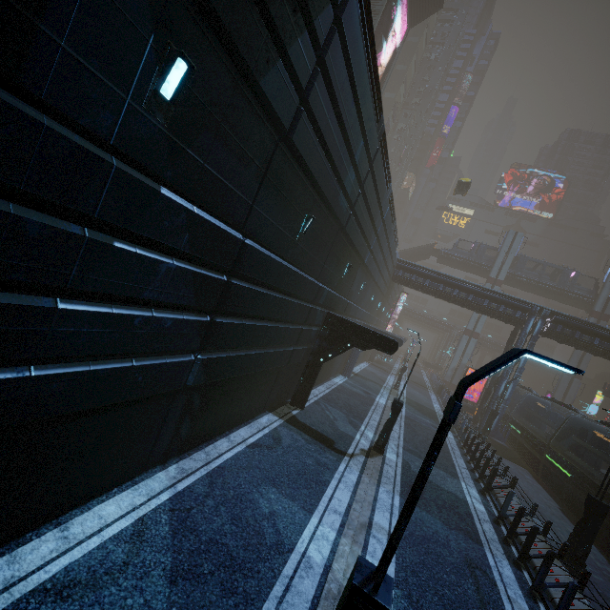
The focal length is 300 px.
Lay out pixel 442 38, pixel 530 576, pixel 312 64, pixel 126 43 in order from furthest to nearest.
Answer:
pixel 442 38 > pixel 530 576 > pixel 312 64 > pixel 126 43

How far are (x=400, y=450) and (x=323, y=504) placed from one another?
782cm

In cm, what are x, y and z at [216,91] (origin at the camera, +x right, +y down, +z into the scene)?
(-140, -341, 486)

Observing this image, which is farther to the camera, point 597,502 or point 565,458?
point 565,458

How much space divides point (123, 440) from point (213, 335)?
266 centimetres

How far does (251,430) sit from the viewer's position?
11008 millimetres

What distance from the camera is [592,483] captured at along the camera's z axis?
15.6 metres

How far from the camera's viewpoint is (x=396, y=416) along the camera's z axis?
44.1 feet

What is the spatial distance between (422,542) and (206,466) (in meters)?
6.56

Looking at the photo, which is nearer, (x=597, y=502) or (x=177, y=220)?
(x=177, y=220)

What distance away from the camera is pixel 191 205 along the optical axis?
5.09 meters

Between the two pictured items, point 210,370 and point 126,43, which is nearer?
point 126,43

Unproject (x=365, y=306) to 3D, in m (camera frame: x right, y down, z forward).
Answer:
(5.01, 0.12, 25.25)

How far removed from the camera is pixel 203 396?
8.06 m

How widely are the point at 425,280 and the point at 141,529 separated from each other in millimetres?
28896

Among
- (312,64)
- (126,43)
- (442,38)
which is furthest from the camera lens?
(442,38)

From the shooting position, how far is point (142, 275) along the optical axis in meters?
4.70

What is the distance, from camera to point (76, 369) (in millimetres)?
4340

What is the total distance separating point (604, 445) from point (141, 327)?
945 inches

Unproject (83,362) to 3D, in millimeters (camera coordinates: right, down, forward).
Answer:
(-3244, 844, 4465)

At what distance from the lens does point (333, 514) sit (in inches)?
330

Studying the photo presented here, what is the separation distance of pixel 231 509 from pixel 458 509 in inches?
366

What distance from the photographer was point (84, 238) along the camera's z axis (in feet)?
12.3
